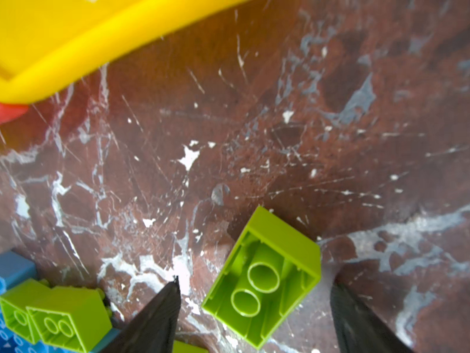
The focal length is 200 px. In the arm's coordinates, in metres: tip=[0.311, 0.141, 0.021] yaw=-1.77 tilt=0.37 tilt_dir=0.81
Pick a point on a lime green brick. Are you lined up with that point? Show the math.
Lime green brick: at (24, 294)
Where the gripper would land: (250, 291)
Gap right in the image ≈ -0.184 m
Gap up in the image ≈ -0.052 m
Image right, in the arm's axes = (cos(yaw), sin(yaw)) = (cos(-1.77), sin(-1.77)) = (-0.198, -0.980)
Image up, in the arm's axes = (-sin(yaw), cos(yaw)) = (0.980, -0.198)
Move = gap right * image right + gap up * image up = -0.184 * (-0.198, -0.980) + (-0.052) * (0.980, -0.198) = (-0.015, 0.191) m
Target = tip + move = (0.311, 0.141) + (-0.015, 0.191) = (0.296, 0.332) m
Length of the move = sqrt((-0.015)^2 + 0.191^2) = 0.192 m
Lined up (within 0.02 m)? 0.192 >= 0.02, so no
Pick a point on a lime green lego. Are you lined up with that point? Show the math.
Lime green lego: at (270, 272)
Where the gripper would land: (250, 291)
Gap right in the image ≈ 0.010 m
Gap up in the image ≈ 0.015 m
Image right, in the arm's axes = (cos(yaw), sin(yaw)) = (cos(-1.77), sin(-1.77)) = (-0.198, -0.980)
Image up, in the arm's axes = (-sin(yaw), cos(yaw)) = (0.980, -0.198)
Move = gap right * image right + gap up * image up = 0.010 * (-0.198, -0.980) + 0.015 * (0.980, -0.198) = (0.013, -0.013) m
Target = tip + move = (0.311, 0.141) + (0.013, -0.013) = (0.324, 0.128) m
Length of the move = sqrt(0.013^2 + (-0.013)^2) = 0.018 m
Lined up (within 0.02 m)? 0.018 < 0.02, so yes
